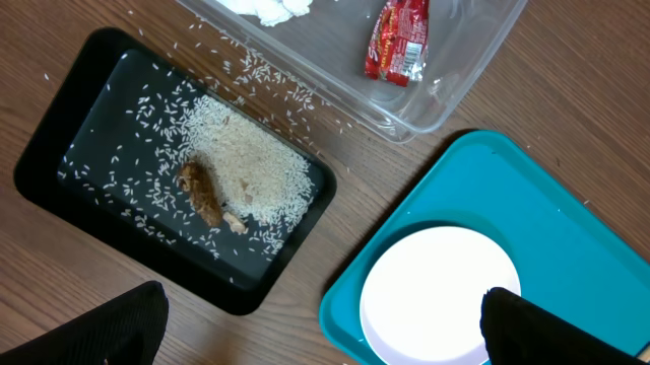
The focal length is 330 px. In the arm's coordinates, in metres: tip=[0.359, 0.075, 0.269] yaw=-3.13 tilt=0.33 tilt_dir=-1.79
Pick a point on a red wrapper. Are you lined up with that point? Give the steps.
Red wrapper: pixel (398, 42)
Where the gripper would land: (307, 181)
Offset right in the image: about 0.088 m
Offset up in the image: about 0.141 m
Image right, in the arm's axes = (cos(yaw), sin(yaw)) = (cos(-3.13), sin(-3.13)) = (-1.000, -0.012)
Image up, in the arm's axes = (-sin(yaw), cos(yaw)) = (0.012, -1.000)
Move = offset right * image right + offset up * image up = 0.088 * (-1.000, -0.012) + 0.141 * (0.012, -1.000) = (-0.086, -0.142) m
New position = tip + move = (0.359, 0.075) + (-0.086, -0.142) = (0.273, -0.067) m
Distance to move = sqrt((-0.086)^2 + (-0.142)^2) = 0.166 m
Lined up (within 0.02 m)? 0.166 >= 0.02, so no
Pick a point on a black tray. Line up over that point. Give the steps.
Black tray: pixel (86, 122)
Where the gripper would land: (307, 181)
Offset right in the image: about -0.229 m
Offset up in the image: about 0.062 m
Image right, in the arm's axes = (cos(yaw), sin(yaw)) = (cos(-3.13), sin(-3.13)) = (-1.000, -0.012)
Image up, in the arm's axes = (-sin(yaw), cos(yaw)) = (0.012, -1.000)
Move = offset right * image right + offset up * image up = -0.229 * (-1.000, -0.012) + 0.062 * (0.012, -1.000) = (0.230, -0.059) m
New position = tip + move = (0.359, 0.075) + (0.230, -0.059) = (0.589, 0.016) m
Distance to move = sqrt(0.230^2 + (-0.059)^2) = 0.237 m
Already lined up (within 0.02 m)? 0.237 >= 0.02, so no
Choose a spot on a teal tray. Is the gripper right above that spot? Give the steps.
Teal tray: pixel (485, 192)
Where the gripper would land: (307, 181)
Offset right in the image: about 0.205 m
Offset up in the image: about -0.012 m
Image right, in the arm's axes = (cos(yaw), sin(yaw)) = (cos(-3.13), sin(-3.13)) = (-1.000, -0.012)
Image up, in the arm's axes = (-sin(yaw), cos(yaw)) = (0.012, -1.000)
Move = offset right * image right + offset up * image up = 0.205 * (-1.000, -0.012) + (-0.012) * (0.012, -1.000) = (-0.205, 0.010) m
New position = tip + move = (0.359, 0.075) + (-0.205, 0.010) = (0.154, 0.085) m
Distance to move = sqrt((-0.205)^2 + 0.010^2) = 0.205 m
Lined up (within 0.02 m)? 0.205 >= 0.02, so no
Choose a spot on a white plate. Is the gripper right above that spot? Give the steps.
White plate: pixel (432, 277)
Where the gripper would land: (307, 181)
Offset right in the image: about 0.147 m
Offset up in the image: about -0.114 m
Image right, in the arm's axes = (cos(yaw), sin(yaw)) = (cos(-3.13), sin(-3.13)) = (-1.000, -0.012)
Image up, in the arm's axes = (-sin(yaw), cos(yaw)) = (0.012, -1.000)
Move = offset right * image right + offset up * image up = 0.147 * (-1.000, -0.012) + (-0.114) * (0.012, -1.000) = (-0.148, 0.112) m
New position = tip + move = (0.359, 0.075) + (-0.148, 0.112) = (0.211, 0.187) m
Distance to move = sqrt((-0.148)^2 + 0.112^2) = 0.186 m
Lined up (within 0.02 m)? 0.186 >= 0.02, so no
